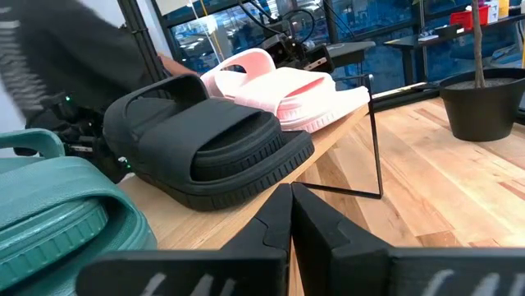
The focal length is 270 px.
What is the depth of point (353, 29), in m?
3.549
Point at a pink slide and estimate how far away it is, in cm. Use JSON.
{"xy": [292, 93], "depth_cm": 27.4}
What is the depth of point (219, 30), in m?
3.728
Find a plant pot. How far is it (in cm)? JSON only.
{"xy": [481, 108], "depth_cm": 42.1}
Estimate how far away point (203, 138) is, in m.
0.195
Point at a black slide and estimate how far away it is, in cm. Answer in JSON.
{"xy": [207, 147], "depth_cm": 19.3}
